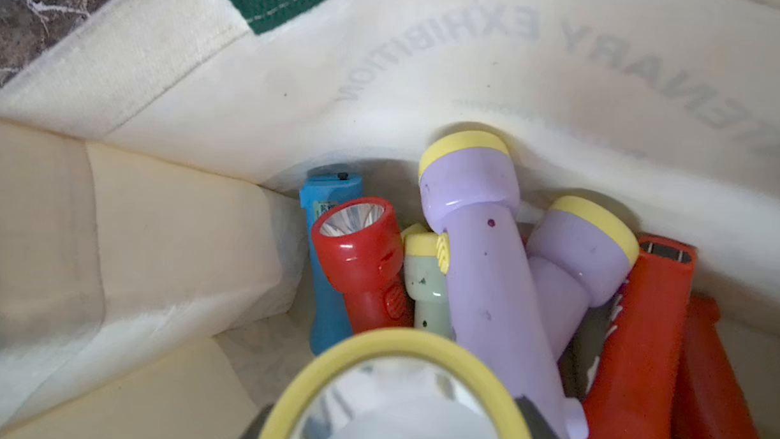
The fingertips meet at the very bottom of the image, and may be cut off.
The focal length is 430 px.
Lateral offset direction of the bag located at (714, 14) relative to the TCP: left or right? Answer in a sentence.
Aligning the TCP with the bag located at (714, 14) requires a shift to the right.
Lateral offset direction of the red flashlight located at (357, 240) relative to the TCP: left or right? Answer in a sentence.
Aligning the TCP with the red flashlight located at (357, 240) requires a shift to the left.
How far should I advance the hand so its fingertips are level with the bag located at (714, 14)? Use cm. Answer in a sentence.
The approach-axis offset between the TCP and the bag located at (714, 14) is 3.7 cm.
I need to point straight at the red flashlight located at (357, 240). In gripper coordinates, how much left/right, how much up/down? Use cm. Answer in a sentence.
The alignment correction needed for the red flashlight located at (357, 240) in the tool frame is 2.0 cm to the left and 3.0 cm down.
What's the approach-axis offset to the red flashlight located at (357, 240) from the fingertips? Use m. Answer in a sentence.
In the pointing direction, the distance still to close between the jaws and the red flashlight located at (357, 240) is 0.113 m.
